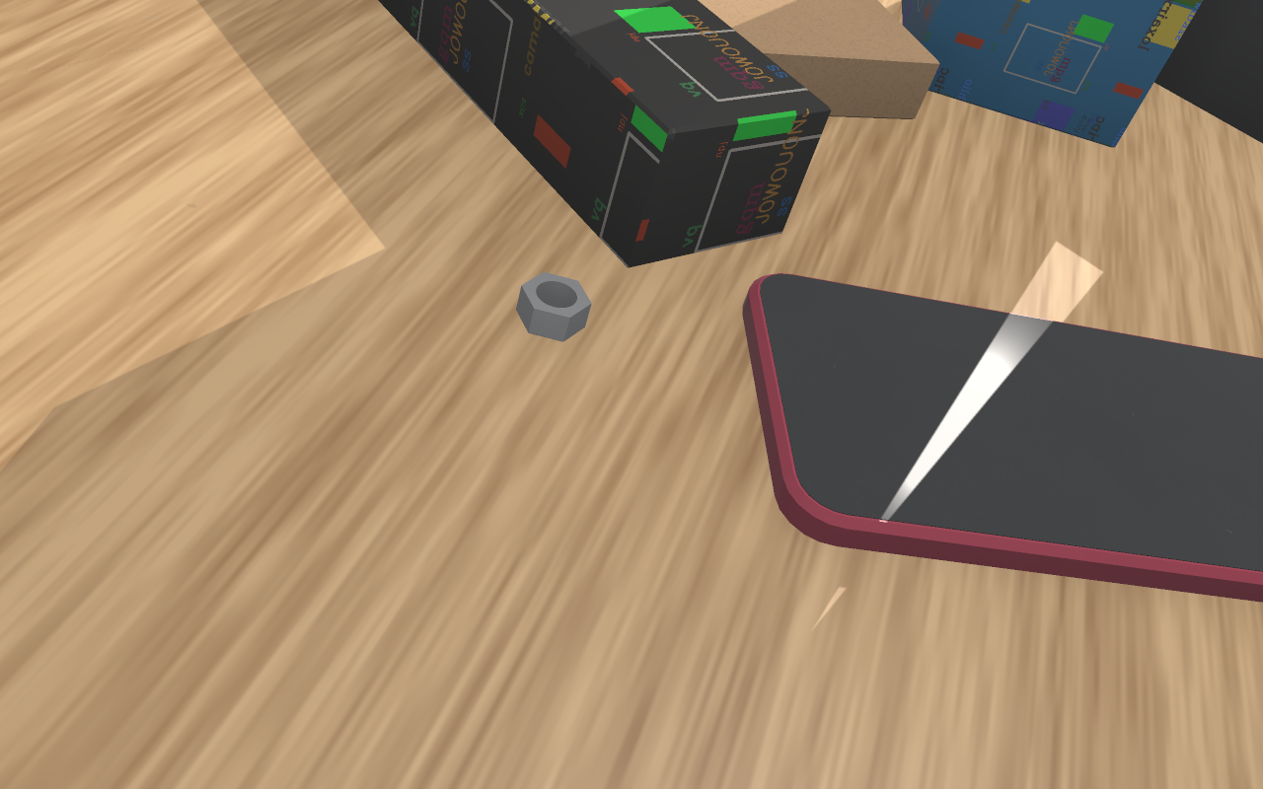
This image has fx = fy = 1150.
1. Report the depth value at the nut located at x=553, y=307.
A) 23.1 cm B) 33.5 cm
A
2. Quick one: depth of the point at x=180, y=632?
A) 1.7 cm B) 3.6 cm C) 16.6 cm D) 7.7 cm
C
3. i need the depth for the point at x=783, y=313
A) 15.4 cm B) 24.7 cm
B
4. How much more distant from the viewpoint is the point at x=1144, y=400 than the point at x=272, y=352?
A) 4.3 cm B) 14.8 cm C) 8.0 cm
A
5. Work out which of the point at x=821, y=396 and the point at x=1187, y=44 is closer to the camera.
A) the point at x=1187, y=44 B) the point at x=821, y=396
B
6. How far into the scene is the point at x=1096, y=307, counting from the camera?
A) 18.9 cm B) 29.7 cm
B
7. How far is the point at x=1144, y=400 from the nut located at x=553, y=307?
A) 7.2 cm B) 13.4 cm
B
